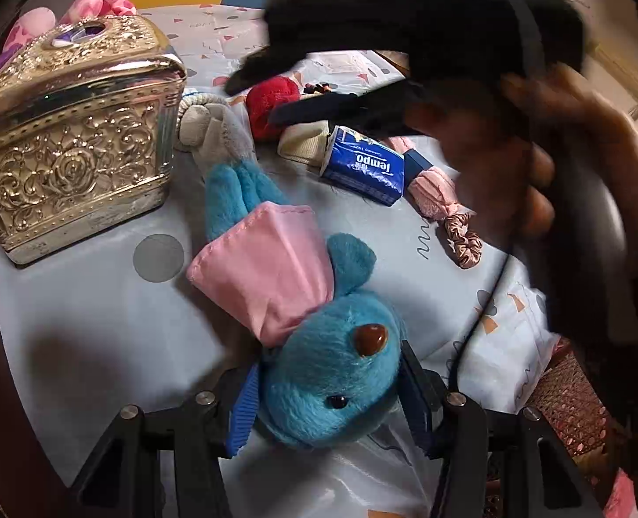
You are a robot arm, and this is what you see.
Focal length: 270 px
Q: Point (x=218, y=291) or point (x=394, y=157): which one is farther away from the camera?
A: point (x=394, y=157)
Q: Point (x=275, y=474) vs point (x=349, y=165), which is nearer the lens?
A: point (x=275, y=474)
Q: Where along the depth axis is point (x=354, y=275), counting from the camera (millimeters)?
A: 115 mm
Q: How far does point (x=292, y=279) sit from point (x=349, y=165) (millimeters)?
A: 143 mm
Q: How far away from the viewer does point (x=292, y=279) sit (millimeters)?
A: 107 mm
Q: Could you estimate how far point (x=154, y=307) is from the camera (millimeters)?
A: 120 mm
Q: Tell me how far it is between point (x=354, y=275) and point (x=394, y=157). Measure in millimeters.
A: 173 mm
